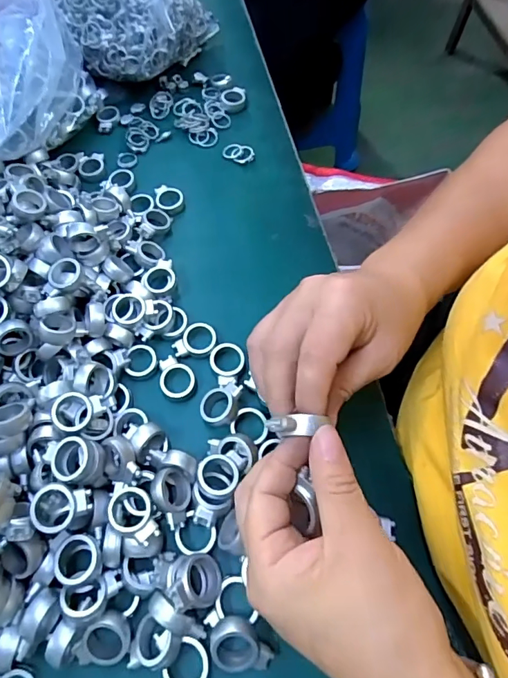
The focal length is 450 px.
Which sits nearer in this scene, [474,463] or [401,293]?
[474,463]

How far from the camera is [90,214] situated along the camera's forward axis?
1.156 ft

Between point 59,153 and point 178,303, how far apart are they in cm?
21.2

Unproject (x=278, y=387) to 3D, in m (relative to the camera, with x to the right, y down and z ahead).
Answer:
(0.011, 0.025, 0.255)

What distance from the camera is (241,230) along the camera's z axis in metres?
0.400

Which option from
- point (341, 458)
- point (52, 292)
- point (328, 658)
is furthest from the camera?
point (52, 292)

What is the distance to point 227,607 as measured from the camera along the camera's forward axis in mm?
283

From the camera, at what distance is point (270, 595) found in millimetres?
206

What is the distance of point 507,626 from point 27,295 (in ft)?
1.025

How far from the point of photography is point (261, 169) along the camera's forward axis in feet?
1.387

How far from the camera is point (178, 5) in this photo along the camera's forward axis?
41.8 centimetres

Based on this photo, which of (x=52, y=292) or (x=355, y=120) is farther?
(x=355, y=120)

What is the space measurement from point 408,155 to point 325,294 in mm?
1255

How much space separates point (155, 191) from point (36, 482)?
264 millimetres

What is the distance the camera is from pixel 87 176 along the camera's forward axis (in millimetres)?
407

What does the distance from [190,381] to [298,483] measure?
4.76 inches

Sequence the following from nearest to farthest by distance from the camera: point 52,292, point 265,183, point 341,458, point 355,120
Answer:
1. point 341,458
2. point 52,292
3. point 265,183
4. point 355,120

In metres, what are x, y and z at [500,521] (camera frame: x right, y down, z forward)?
(0.101, 0.075, 0.217)

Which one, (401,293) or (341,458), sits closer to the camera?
(341,458)

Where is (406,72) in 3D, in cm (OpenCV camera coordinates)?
(45.9, -82.6, 138.5)

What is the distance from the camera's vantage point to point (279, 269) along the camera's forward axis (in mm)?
388

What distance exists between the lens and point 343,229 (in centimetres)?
73.0

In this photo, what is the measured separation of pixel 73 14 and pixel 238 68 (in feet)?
0.590
